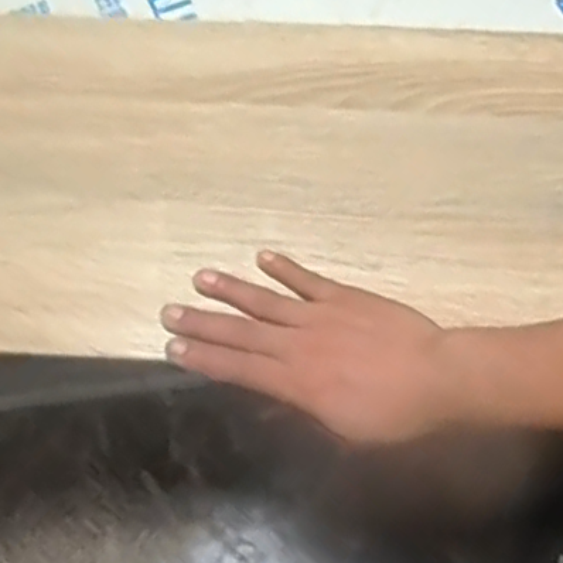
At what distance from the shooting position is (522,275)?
51.2cm

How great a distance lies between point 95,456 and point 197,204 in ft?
2.656

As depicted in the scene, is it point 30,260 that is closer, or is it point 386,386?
point 386,386

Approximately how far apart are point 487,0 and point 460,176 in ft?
0.521

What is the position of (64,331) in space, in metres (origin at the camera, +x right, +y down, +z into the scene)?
(-0.128, 0.029, 0.508)

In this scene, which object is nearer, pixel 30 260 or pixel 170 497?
pixel 30 260

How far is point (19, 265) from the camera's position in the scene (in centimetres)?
52.1

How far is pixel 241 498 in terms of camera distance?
1.293 metres

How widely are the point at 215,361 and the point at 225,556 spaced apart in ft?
2.717

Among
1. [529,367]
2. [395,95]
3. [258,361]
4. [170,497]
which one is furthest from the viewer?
[170,497]

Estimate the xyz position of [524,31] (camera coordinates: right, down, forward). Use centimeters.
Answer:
(16.8, -17.4, 59.8)

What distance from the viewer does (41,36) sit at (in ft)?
1.890

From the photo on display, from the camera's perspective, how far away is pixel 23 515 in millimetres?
1246

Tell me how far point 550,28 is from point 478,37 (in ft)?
0.204

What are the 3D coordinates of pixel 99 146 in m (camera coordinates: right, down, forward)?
(-0.117, -0.087, 0.548)

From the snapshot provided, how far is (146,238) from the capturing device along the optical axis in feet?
1.731

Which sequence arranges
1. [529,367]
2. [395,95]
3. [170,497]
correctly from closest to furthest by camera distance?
[529,367] < [395,95] < [170,497]

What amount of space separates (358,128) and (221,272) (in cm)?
12.7

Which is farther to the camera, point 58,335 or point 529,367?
point 58,335

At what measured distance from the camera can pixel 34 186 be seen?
1.769ft

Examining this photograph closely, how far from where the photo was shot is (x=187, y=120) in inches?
21.66

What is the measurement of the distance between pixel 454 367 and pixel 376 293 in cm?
8.2

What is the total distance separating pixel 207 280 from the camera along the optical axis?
1.685 feet
